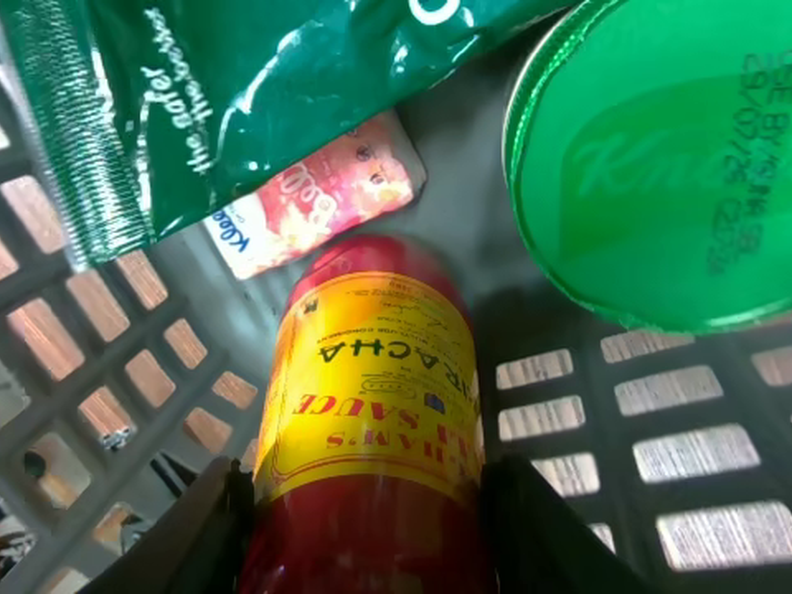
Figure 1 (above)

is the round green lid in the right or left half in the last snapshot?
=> right
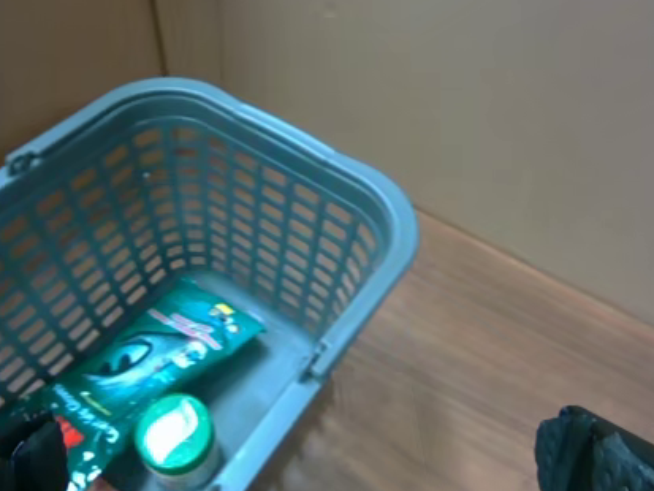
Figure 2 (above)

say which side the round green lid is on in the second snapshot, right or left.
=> left
